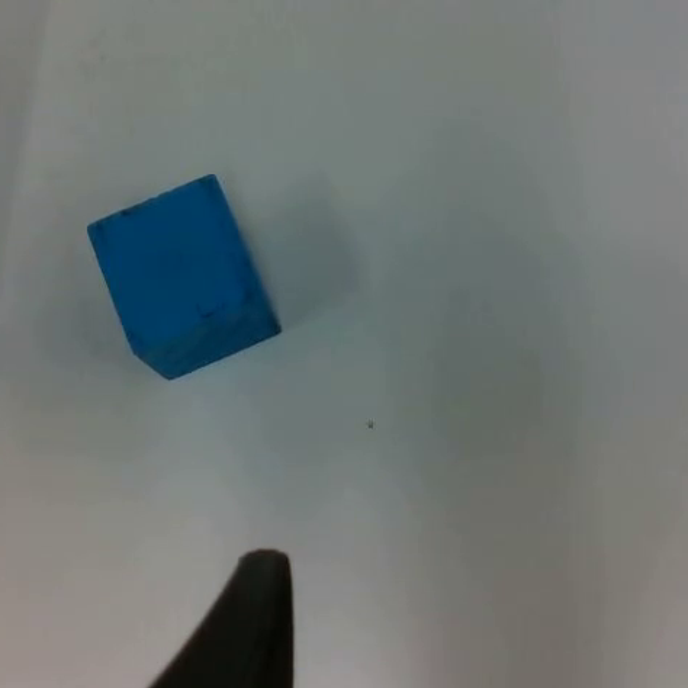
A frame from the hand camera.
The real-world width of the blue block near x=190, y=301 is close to 1.9 inches.
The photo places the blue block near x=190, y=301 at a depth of 11.8 inches.
